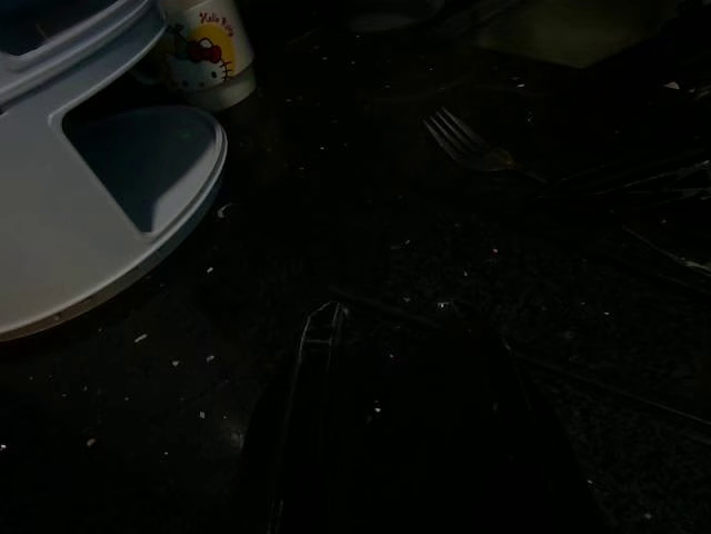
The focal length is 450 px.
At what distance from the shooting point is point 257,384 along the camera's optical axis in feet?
0.614

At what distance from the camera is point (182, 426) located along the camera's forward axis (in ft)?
0.594

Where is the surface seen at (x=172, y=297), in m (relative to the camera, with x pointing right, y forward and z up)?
(-0.099, 0.239, -0.018)

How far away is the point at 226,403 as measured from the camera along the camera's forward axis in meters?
0.184

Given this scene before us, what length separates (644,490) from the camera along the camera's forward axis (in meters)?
0.135

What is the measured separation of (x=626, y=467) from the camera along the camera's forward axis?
140 millimetres

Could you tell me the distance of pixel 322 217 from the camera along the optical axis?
0.258 meters

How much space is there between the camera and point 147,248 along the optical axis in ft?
0.834

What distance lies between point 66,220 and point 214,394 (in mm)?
117

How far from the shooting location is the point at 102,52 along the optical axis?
21.8 cm

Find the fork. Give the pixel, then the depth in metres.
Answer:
(473, 144), 0.277 metres

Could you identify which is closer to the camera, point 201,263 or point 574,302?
point 574,302

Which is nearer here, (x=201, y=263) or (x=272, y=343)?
(x=272, y=343)

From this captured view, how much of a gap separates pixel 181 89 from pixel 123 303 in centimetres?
21.8

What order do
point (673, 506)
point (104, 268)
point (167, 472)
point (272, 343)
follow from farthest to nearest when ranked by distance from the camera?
point (104, 268), point (272, 343), point (167, 472), point (673, 506)

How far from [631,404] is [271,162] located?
255 mm

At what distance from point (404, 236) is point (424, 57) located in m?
0.227

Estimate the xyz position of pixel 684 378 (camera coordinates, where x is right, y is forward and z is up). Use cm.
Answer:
(11.4, 15.5, -4.0)
